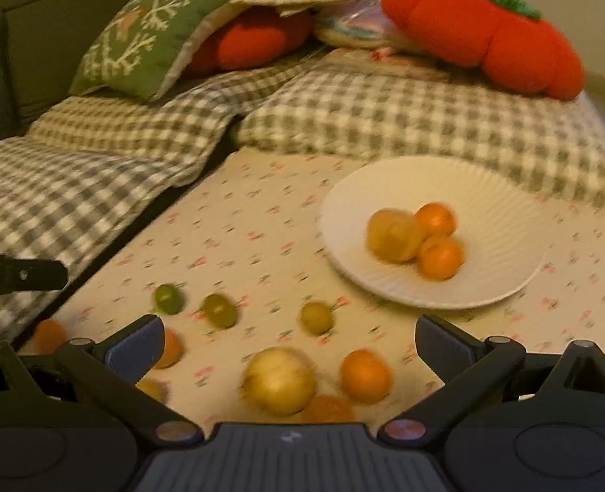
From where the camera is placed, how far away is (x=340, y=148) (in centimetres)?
49.4

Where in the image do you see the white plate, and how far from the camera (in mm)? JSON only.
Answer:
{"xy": [501, 206], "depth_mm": 354}

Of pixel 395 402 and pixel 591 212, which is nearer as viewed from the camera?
pixel 395 402

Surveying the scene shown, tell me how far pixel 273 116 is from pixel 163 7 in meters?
0.280

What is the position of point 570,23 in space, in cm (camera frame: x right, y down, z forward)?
(152.7, -121.4, 151.8)

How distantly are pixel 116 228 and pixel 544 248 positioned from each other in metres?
0.428

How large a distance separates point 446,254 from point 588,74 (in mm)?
2263

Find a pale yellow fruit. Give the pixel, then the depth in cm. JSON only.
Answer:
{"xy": [278, 379], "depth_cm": 24.7}

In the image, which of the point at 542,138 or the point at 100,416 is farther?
the point at 542,138

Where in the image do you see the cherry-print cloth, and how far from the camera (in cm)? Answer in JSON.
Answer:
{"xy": [240, 232], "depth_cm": 41.4}

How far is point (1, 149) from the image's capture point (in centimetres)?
57.0

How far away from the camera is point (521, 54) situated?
428 mm

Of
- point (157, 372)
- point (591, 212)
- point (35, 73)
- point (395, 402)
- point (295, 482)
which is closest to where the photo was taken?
point (295, 482)

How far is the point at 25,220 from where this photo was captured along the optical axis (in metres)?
0.361

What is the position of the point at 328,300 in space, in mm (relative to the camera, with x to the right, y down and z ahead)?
(22, 47, 333)

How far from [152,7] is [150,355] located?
2.052ft

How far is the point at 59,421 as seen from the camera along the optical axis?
0.170 feet

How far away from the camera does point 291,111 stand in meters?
0.502

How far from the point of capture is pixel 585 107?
477mm

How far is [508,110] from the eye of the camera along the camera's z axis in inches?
17.31
